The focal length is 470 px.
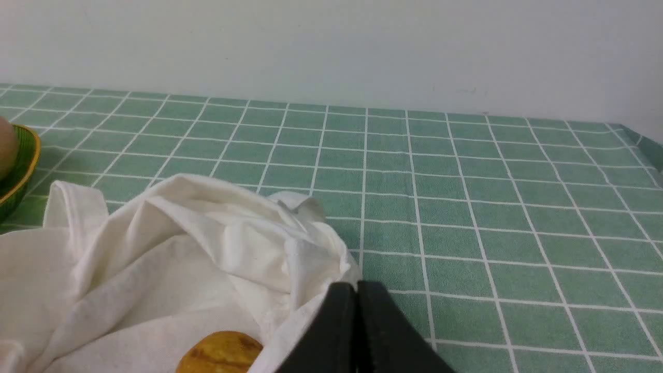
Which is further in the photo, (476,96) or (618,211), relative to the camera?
(476,96)

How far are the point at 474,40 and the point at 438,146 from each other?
118 millimetres

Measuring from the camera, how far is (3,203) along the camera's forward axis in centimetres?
35.8

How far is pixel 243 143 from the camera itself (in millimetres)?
491

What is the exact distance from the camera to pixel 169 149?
0.48 metres

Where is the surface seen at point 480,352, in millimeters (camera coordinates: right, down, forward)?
(83, 94, 280)

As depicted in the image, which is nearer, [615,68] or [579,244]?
[579,244]

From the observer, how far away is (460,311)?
1.006ft

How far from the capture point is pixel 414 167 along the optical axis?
45.9cm

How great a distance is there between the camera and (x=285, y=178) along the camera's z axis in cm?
43.7

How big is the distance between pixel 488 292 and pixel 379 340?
0.840ft

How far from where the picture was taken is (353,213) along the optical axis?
15.55 inches

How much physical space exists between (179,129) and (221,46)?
10.5cm

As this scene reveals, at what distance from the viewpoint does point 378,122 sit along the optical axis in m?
0.54

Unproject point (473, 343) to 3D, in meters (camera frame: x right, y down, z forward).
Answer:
(0.080, 0.090, 0.286)

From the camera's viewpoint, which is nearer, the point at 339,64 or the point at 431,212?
the point at 431,212

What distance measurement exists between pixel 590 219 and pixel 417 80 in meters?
0.24

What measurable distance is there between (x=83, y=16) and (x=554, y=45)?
0.51m

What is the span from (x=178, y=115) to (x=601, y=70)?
1.536 feet

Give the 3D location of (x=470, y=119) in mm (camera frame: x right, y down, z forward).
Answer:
(151, -88, 549)

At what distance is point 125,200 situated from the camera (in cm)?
40.1
